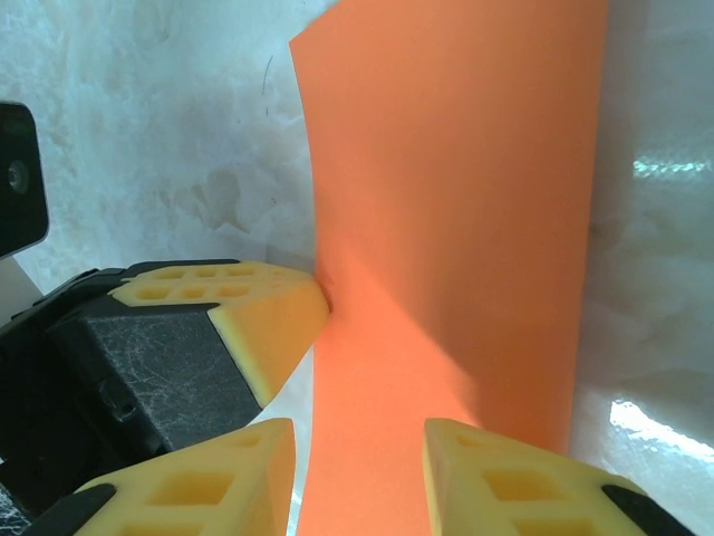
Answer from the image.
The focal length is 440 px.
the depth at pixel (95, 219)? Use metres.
0.304 m
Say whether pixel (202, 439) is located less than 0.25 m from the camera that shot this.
yes
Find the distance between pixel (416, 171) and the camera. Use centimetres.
11.6 cm
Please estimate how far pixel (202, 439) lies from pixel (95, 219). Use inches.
9.7 in
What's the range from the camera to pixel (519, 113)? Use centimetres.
9.5 cm
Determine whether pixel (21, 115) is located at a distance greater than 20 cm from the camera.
no
